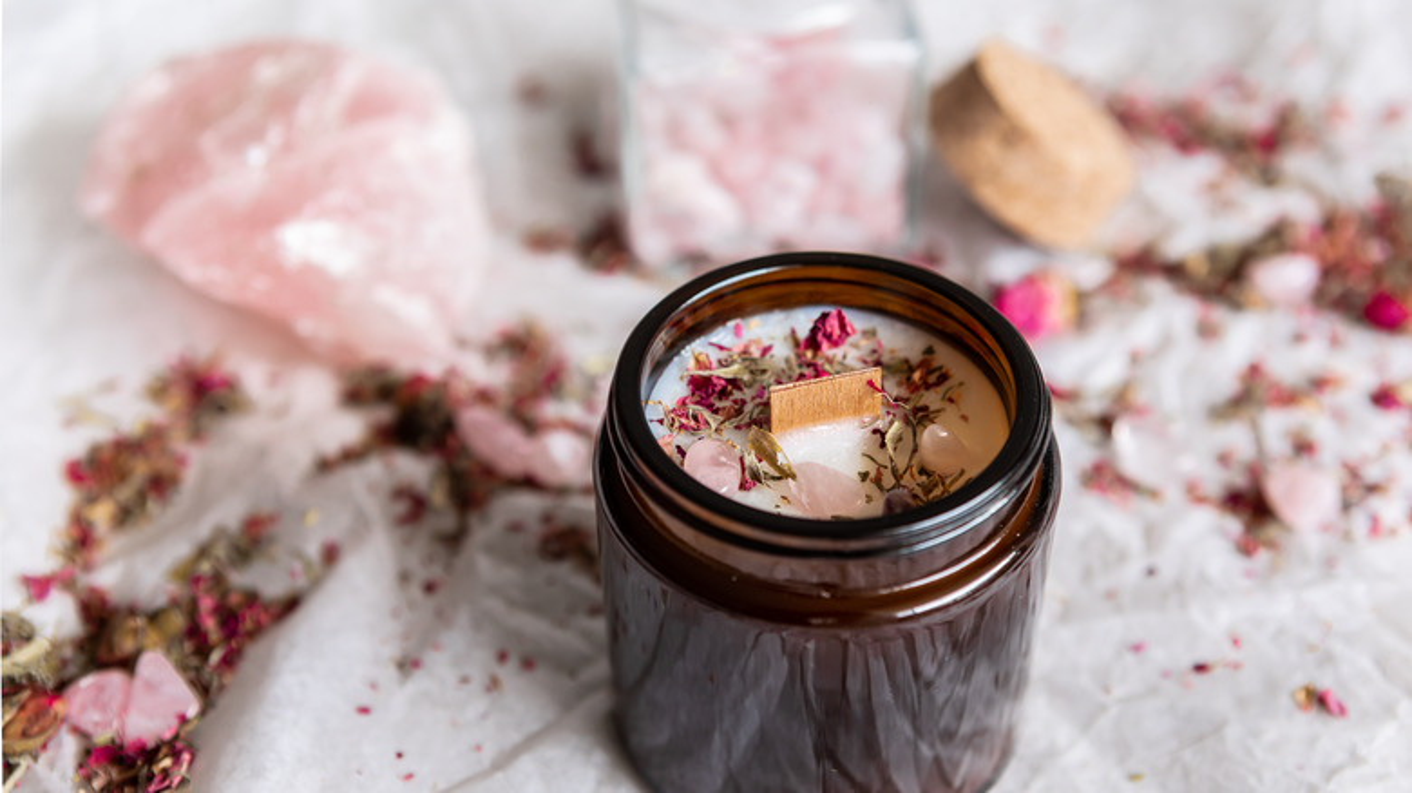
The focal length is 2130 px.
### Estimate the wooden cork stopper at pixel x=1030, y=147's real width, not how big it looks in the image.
approximately 44 millimetres

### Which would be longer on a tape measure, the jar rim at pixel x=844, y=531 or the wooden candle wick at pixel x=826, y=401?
the jar rim

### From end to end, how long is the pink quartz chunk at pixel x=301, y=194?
approximately 81 millimetres

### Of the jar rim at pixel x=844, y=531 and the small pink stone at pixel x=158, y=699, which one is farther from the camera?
the small pink stone

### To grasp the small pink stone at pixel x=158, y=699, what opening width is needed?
approximately 12 millimetres

